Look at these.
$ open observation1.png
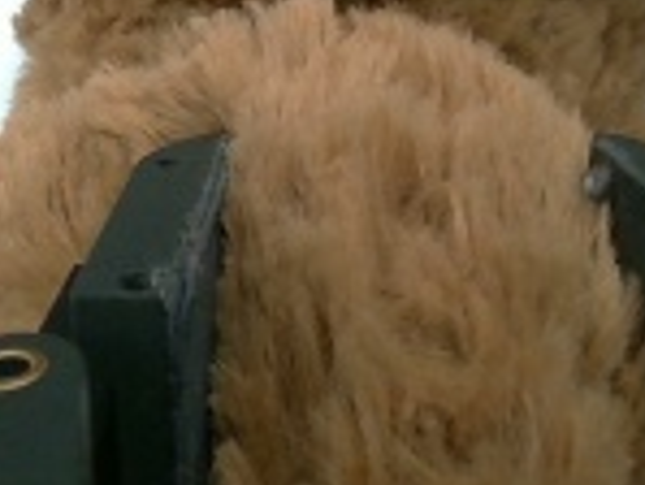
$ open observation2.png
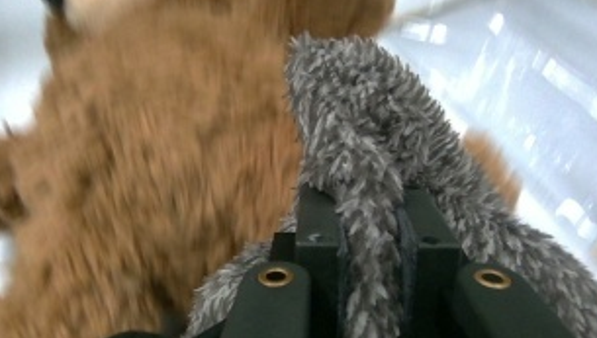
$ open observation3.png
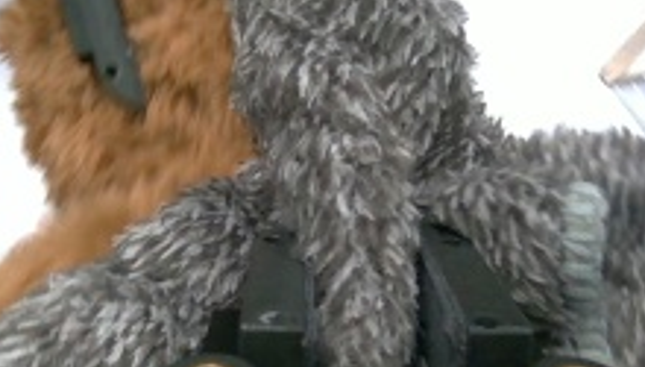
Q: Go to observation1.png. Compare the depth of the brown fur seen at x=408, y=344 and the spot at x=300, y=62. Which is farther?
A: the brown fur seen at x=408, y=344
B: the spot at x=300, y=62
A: B
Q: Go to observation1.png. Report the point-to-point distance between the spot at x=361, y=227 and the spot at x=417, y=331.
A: 1.3cm.
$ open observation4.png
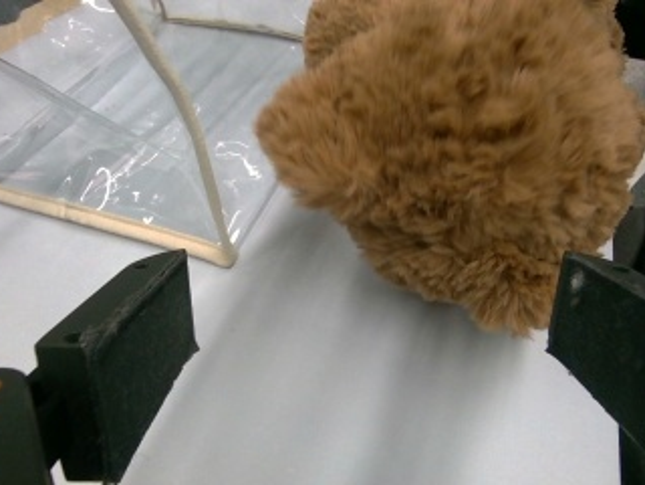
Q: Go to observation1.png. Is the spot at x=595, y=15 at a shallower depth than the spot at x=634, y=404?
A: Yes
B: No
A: B
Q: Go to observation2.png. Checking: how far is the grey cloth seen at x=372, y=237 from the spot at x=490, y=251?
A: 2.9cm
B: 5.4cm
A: A
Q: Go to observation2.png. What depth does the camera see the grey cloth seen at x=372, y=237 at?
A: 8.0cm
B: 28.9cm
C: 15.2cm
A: A
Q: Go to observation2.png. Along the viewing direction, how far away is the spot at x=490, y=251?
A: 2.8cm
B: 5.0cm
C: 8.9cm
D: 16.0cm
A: C
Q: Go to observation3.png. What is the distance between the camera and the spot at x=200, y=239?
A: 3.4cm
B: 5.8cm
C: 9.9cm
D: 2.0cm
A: C
